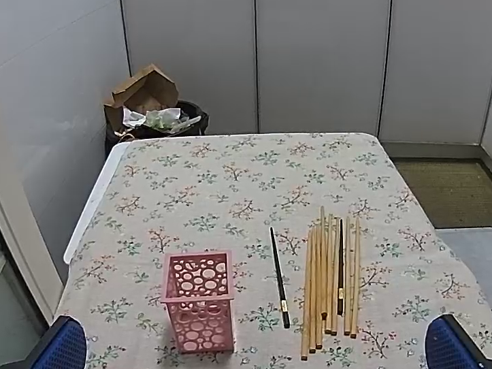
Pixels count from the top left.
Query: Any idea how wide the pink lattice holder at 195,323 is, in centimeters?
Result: 7.2 cm
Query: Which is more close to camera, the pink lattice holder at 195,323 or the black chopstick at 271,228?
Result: the pink lattice holder
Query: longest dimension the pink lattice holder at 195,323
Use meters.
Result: 0.119 m
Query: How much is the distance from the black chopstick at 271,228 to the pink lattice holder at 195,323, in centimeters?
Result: 25.7 cm
